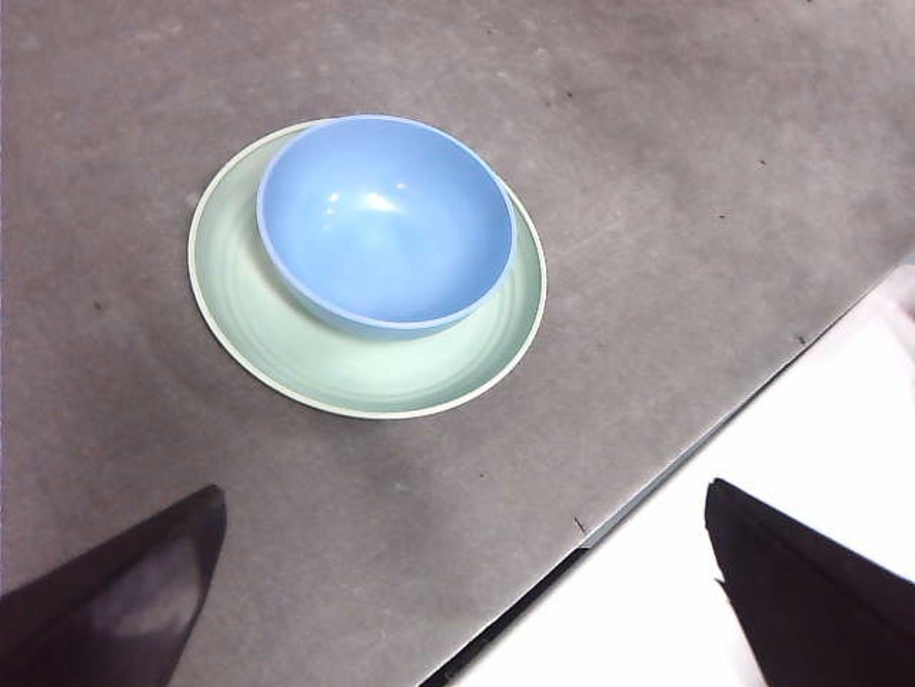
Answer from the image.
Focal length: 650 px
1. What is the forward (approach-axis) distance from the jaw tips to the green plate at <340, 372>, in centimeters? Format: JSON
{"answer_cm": 21.9}
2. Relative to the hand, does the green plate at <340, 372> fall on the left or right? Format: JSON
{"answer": "left"}
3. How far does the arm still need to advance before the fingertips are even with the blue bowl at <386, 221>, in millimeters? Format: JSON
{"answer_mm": 296}
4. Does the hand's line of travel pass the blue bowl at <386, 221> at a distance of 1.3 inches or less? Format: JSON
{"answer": false}
